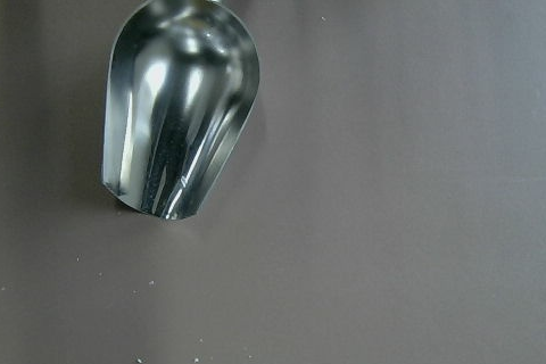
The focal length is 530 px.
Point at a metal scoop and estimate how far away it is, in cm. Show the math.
Location: (181, 115)
Endpoints: (106, 76), (259, 85)
Size in the image = √((259 − 106)² + (85 − 76)²) = 153 px
Physical size ≈ 9.9 cm
Depth = focal length × physical size ÷ size in the image = 530 × 9.9 ÷ 153 = 34.3 cm
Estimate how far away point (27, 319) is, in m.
0.368
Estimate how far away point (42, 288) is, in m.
0.369
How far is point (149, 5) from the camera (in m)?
0.330
